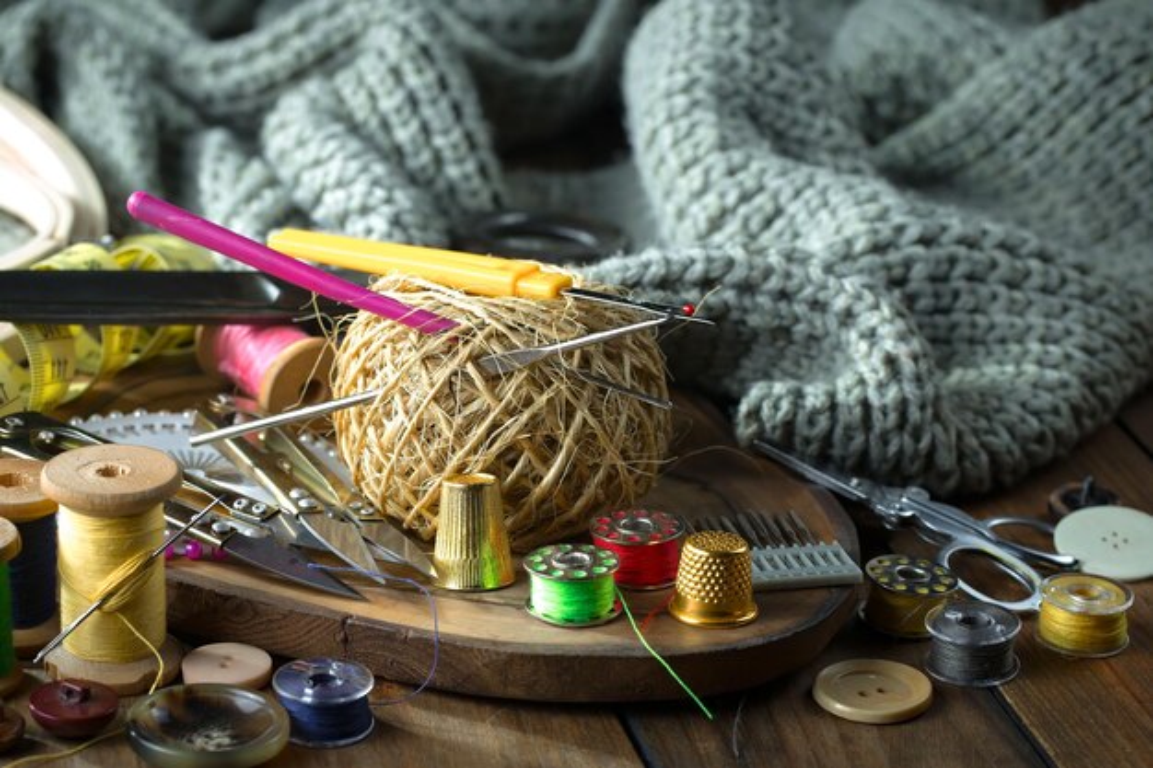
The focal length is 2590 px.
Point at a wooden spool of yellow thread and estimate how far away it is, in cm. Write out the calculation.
Pixel: (105, 560)
Edge pixels: (107, 446), (120, 693)
Size in pixels = √((120 - 107)² + (693 - 446)²) = 247 px
Real size ≈ 6.0 cm
Distance = focal length × real size / size in pixels = 2590 × 6.0 / 247 = 62.9 cm
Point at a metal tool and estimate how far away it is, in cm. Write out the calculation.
Pixel: (455, 269)
Edge pixels: (267, 240), (710, 321)
Size in pixels = √((710 - 267)² + (321 - 240)²) = 450 px
Real size ≈ 11.9 cm
Distance = focal length × real size / size in pixels = 2590 × 11.9 / 450 = 68.5 cm
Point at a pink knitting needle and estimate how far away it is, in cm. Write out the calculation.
Pixel: (279, 262)
Edge pixels: (128, 203), (448, 328)
Size in pixels = √((448 - 128)² + (328 - 203)²) = 344 px
Real size ≈ 9.0 cm
Distance = focal length × real size / size in pixels = 2590 × 9.0 / 344 = 67.8 cm
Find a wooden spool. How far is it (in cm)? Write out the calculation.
Pixel: (113, 500)
Edge pixels: (109, 446), (118, 693)
Size in pixels = √((118 - 109)² + (693 - 446)²) = 247 px
Real size ≈ 6.0 cm
Distance = focal length × real size / size in pixels = 2590 × 6.0 / 247 = 62.9 cm
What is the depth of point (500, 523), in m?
0.661
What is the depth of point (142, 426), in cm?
73.6
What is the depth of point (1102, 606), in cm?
66.6
